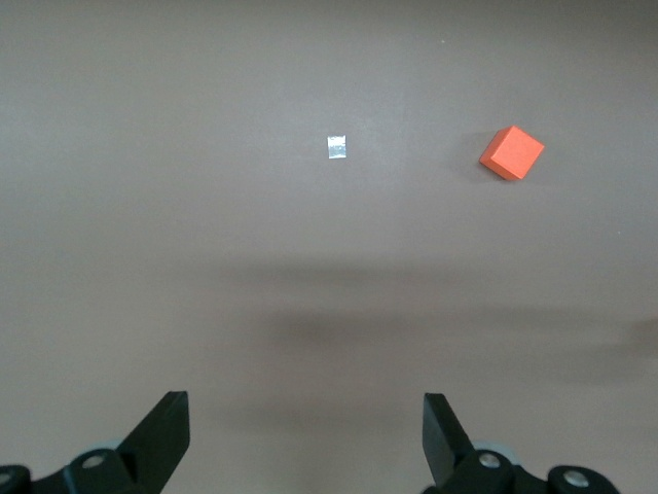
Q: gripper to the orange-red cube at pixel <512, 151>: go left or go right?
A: right
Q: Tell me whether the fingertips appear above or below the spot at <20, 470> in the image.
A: above
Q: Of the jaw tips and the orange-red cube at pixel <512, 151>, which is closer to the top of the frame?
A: the orange-red cube at pixel <512, 151>
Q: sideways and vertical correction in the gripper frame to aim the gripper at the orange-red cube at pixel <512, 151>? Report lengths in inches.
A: right by 9.3 inches / up by 6.2 inches
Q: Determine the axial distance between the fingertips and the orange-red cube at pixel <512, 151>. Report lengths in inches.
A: 13.6 inches
